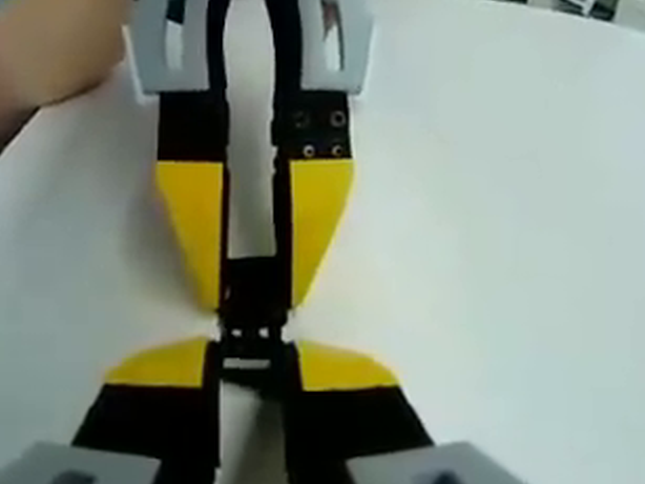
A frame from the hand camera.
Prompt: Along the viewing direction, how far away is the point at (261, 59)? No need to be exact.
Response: About 0.30 m.

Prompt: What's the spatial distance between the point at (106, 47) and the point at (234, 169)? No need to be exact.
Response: About 0.13 m.

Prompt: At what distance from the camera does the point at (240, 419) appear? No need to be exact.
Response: About 0.12 m.

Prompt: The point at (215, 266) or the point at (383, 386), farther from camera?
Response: The point at (215, 266).

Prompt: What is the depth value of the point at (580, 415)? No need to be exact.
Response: About 0.12 m.

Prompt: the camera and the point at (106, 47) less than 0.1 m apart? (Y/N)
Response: N.

